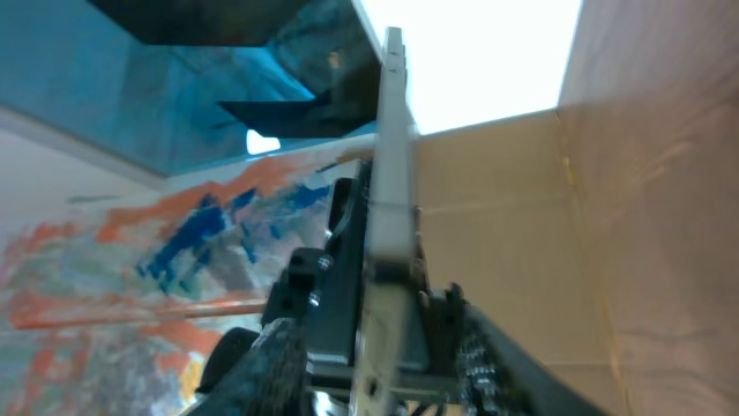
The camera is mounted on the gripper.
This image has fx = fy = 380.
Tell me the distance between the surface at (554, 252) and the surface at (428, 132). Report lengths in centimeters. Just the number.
43.7
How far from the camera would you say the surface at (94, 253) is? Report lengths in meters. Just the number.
1.098
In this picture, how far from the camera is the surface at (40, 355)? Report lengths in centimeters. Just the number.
105.5
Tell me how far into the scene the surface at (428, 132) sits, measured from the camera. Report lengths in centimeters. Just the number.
102.3
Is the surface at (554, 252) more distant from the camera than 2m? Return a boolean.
false
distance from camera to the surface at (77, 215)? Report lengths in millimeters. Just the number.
1174
